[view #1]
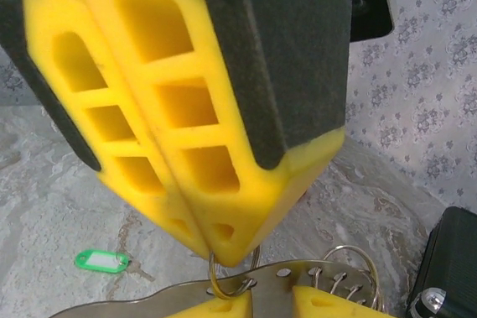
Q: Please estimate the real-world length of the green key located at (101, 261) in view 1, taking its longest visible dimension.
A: I'd say 5.0 centimetres.
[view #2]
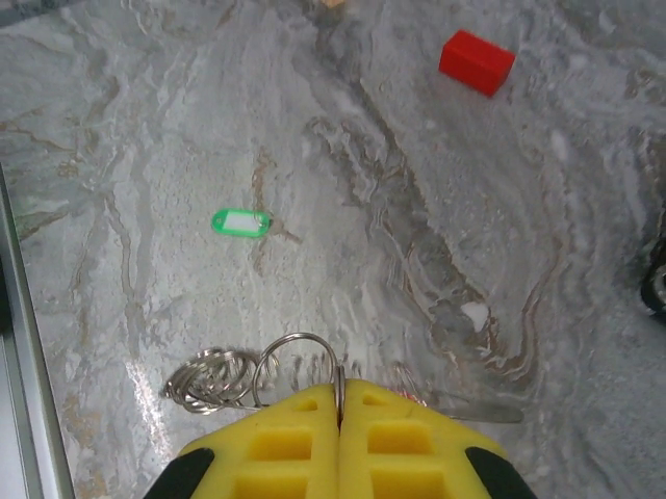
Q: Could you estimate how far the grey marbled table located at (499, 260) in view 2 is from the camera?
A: About 31.3 centimetres from the camera.
